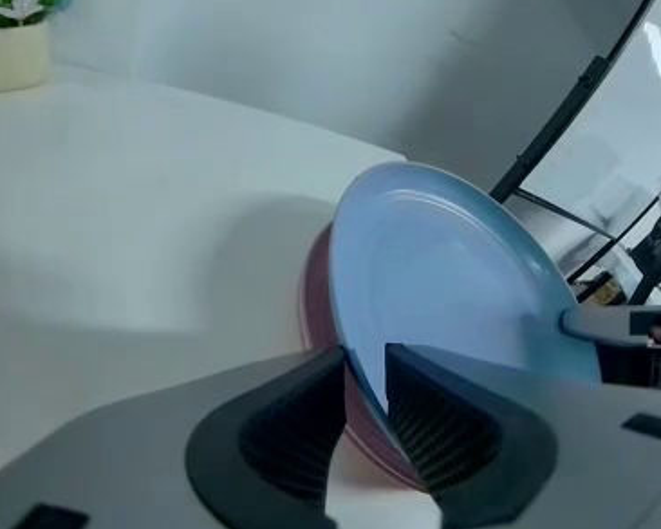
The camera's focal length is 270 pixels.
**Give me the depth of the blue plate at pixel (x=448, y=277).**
179 millimetres

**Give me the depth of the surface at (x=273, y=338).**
193 millimetres

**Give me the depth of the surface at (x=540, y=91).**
590 millimetres

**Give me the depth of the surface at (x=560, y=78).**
553 millimetres

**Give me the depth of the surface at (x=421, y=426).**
84 millimetres

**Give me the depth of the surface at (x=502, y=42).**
471 millimetres

